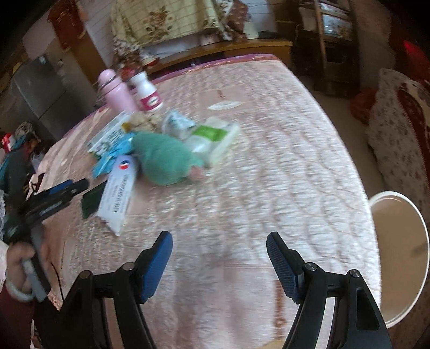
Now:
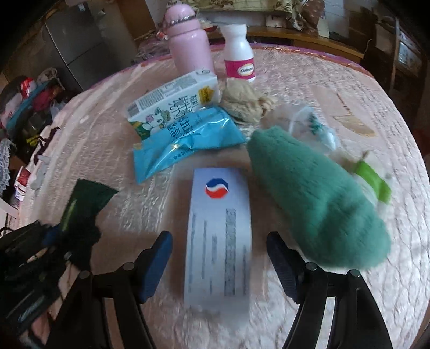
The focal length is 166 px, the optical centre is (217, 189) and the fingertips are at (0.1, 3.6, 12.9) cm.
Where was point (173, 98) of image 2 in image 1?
[108, 133]
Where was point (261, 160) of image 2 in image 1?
[135, 147]
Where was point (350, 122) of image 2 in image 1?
[219, 105]
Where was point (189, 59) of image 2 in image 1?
[119, 105]
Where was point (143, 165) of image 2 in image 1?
[96, 172]
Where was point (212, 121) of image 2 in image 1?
[125, 140]
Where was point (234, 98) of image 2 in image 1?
[134, 124]
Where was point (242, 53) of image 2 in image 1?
[146, 91]
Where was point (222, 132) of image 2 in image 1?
[130, 144]
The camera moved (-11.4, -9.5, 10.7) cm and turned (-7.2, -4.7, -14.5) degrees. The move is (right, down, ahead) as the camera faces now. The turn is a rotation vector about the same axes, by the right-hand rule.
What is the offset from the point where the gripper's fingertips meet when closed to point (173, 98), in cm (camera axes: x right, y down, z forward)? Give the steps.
In image 1: (108, 133)
Lens distortion: too large to triangulate
Estimated depth ≈ 16.5 cm
Right of the camera ≈ -5.2 cm
Down from the camera ≈ -10.5 cm
From the fingertips = (right, down, depth) - fingertips = (-5.2, -10.5, 16.5) - (0.1, 3.6, 12.9) = (-5.3, -14.1, 3.6) cm
If I closed now, would that point be between the fingertips? no
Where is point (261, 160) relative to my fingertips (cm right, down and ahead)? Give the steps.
In image 1: (135, 147)
Lens distortion: too large to triangulate
Estimated depth ≈ 11.3 cm
Right of the camera = (x - centre x) × depth / focal length = (261 - 217) × 11.3 / 166 = 3.0 cm
Down from the camera = (y - centre y) × depth / focal length = (160 - 189) × 11.3 / 166 = -2.0 cm
From the fingertips = (right, down, depth) - fingertips = (3.0, -2.0, 11.3) - (0.1, 3.6, 12.9) = (2.9, -5.6, -1.6) cm
If I closed now, would that point be between the fingertips? no
